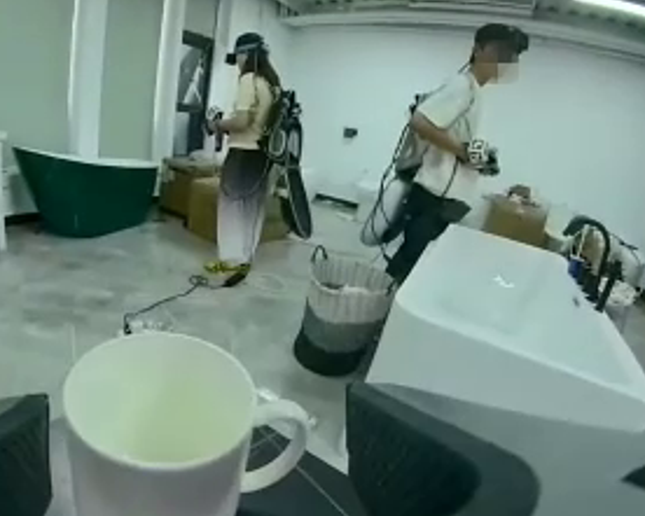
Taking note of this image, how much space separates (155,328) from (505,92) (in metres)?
4.519

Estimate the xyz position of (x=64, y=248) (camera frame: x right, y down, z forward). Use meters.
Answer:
(-1.707, -0.037, 1.941)

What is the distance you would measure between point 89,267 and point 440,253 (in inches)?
75.23

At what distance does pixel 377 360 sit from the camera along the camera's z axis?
1.076 metres

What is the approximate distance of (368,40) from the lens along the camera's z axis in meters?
4.405

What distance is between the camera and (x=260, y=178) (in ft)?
6.821

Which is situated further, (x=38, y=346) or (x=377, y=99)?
(x=377, y=99)

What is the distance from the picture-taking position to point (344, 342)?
4.915 ft

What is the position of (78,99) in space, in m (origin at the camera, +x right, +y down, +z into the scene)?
(-1.948, -1.341, 2.258)

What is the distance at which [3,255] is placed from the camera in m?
1.603

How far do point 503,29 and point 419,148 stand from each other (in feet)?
2.207

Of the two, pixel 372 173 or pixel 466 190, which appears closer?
pixel 466 190

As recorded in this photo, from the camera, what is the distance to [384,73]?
4.462 metres

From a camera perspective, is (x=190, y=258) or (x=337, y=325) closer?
(x=337, y=325)

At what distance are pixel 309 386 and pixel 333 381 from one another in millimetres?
118

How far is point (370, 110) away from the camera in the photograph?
15.339 ft

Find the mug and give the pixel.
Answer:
(167, 449)

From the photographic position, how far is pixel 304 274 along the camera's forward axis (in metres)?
2.538
